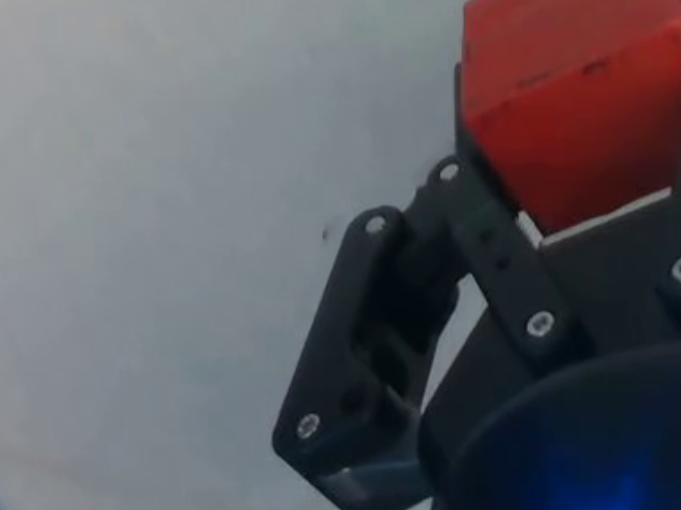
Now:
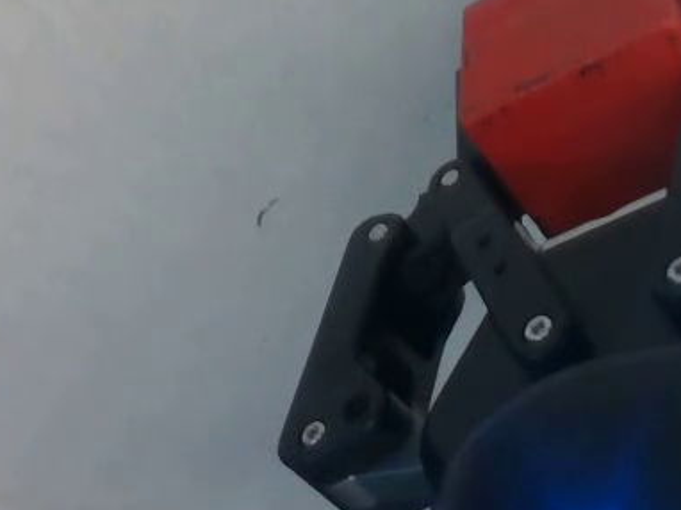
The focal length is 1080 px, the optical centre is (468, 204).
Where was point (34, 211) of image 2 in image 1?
[118, 203]
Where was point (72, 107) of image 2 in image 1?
[169, 115]
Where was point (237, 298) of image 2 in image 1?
[286, 295]
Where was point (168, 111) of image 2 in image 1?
[253, 125]
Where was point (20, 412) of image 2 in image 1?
[70, 385]
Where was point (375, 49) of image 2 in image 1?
[441, 87]
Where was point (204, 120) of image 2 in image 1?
[283, 135]
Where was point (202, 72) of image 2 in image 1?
[288, 94]
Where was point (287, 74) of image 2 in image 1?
[363, 102]
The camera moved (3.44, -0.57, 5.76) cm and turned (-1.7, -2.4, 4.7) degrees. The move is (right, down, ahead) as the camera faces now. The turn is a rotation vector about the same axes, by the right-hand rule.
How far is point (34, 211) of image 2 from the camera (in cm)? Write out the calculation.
Match in image 1: (118, 203)
Lens distortion: small
With the camera's turn undone = (118, 203) rotated by (1.7, 2.4, -4.7) degrees = (167, 198)
Shift in x = 167 - 34 = 133 px
Pixels from centre = 167 - 468 = -301 px
Depth = (focal length * move right - pixels from centre * move ahead) / shift = (1080 * 3.44 - (-301) * 5.76) / 133 = (3715.2 - (-1733.76)) / 133 = 5448.96 / 133 = 41.0 cm
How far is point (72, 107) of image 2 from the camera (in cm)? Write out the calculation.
Match in image 1: (169, 115)
Lens distortion: small
With the camera's turn undone = (169, 115) rotated by (1.7, 2.4, -4.7) degrees = (209, 107)
Shift in x = 209 - 72 = 137 px
Pixels from centre = 209 - 468 = -259 px
Depth = (focal length * move right - pixels from centre * move ahead) / shift = (1080 * 3.44 - (-259) * 5.76) / 137 = (3715.2 - (-1491.84)) / 137 = 5207.04 / 137 = 38.0 cm
